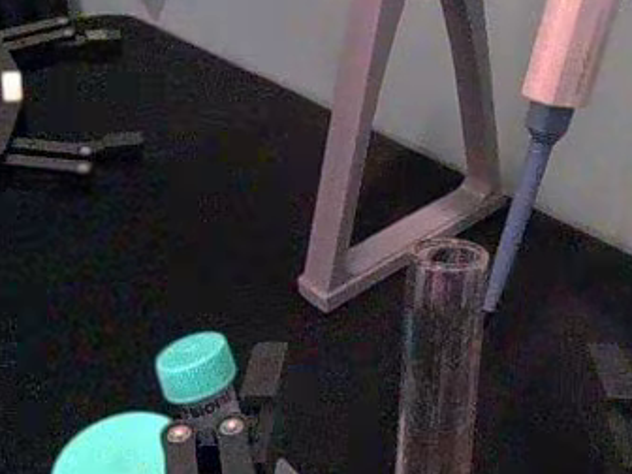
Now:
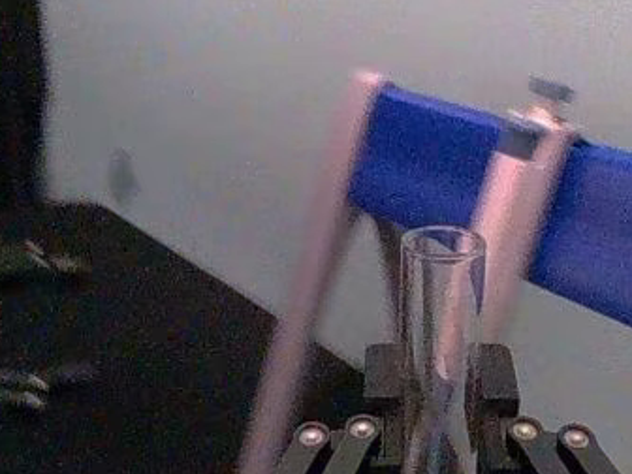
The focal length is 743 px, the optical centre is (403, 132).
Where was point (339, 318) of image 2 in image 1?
[400, 100]
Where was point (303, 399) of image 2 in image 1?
[364, 180]
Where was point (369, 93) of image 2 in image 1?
out of view
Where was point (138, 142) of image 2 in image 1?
out of view
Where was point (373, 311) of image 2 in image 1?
[430, 88]
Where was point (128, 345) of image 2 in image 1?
[178, 139]
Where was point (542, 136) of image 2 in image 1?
out of view
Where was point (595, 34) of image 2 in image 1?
out of view
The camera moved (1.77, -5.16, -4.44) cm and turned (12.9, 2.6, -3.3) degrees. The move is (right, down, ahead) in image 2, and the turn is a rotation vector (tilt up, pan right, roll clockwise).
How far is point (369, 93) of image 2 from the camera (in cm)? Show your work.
In image 1: out of view, so can't triangulate
Depth ≈ 40.9 cm
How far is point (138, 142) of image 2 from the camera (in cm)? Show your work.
In image 1: out of view, so can't triangulate
Depth ≈ 82.8 cm
